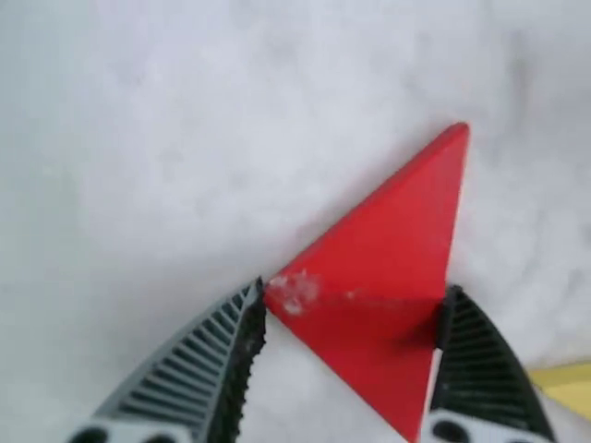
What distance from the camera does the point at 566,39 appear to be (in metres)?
0.095

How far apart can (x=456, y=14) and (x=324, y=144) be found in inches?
1.63

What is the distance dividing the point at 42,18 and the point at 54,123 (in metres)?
0.025

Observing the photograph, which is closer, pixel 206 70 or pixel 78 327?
pixel 206 70

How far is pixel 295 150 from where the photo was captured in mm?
106

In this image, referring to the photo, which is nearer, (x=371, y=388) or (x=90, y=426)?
(x=90, y=426)

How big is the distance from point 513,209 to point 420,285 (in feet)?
0.102

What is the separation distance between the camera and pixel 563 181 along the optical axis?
105 millimetres

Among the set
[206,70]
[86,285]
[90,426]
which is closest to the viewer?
[90,426]

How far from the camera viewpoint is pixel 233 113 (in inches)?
4.11

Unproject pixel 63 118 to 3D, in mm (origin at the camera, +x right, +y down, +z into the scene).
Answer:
(-59, -27, 107)

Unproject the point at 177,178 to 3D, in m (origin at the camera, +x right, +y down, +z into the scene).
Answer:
(-0.031, -0.012, 0.110)

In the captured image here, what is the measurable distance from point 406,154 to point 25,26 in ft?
0.323

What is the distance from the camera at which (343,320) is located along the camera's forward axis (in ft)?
0.371

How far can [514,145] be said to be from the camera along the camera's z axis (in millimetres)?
103

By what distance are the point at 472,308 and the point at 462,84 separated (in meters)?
0.054

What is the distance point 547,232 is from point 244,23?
92 mm

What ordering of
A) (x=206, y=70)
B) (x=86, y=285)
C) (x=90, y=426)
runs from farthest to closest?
(x=86, y=285)
(x=206, y=70)
(x=90, y=426)

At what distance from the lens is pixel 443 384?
8.7 cm

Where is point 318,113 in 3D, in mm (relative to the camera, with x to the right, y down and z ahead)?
(6, -27, 103)

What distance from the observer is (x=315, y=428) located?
0.133 metres

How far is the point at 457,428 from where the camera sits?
0.244 feet
